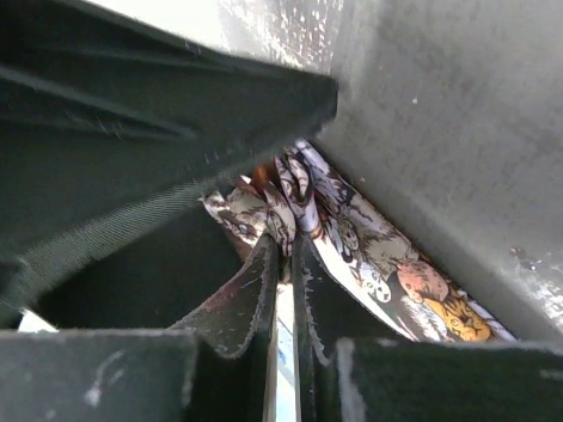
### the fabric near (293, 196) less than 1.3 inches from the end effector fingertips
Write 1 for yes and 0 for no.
1

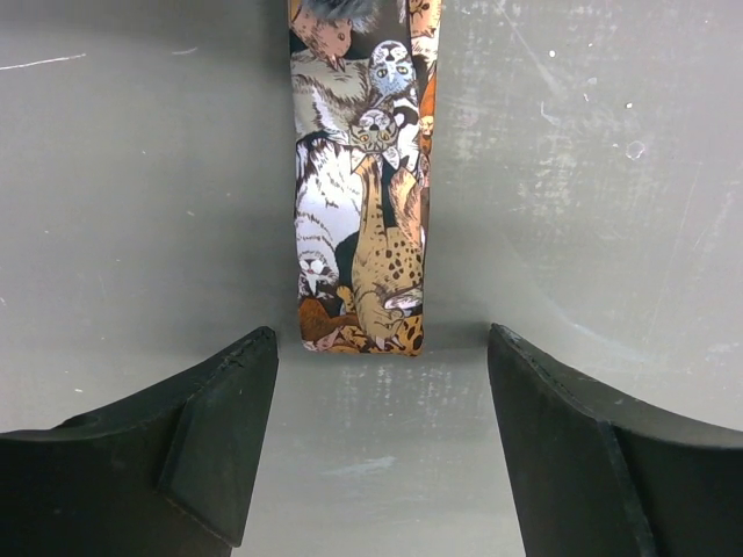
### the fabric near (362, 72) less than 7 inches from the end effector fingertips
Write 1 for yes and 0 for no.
1

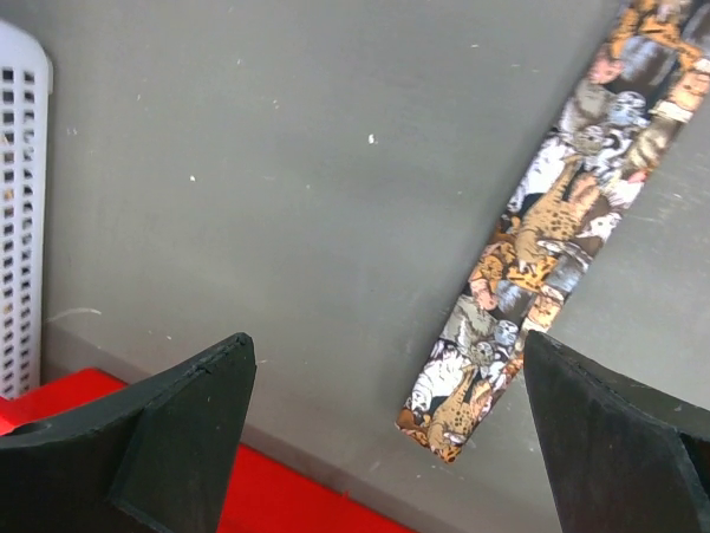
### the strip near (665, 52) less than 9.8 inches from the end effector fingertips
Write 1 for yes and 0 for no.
1

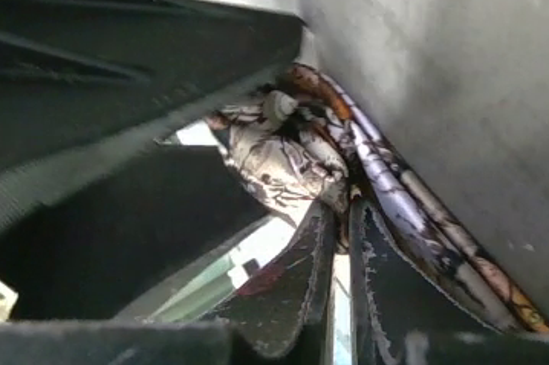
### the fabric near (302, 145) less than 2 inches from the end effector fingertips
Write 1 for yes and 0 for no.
1

